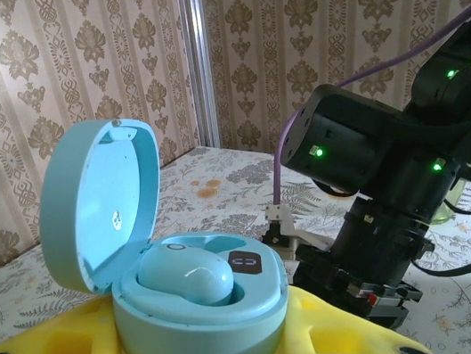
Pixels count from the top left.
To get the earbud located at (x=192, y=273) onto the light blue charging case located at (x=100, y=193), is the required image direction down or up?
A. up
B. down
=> A
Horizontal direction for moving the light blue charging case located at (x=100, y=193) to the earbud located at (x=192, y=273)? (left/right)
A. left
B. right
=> B
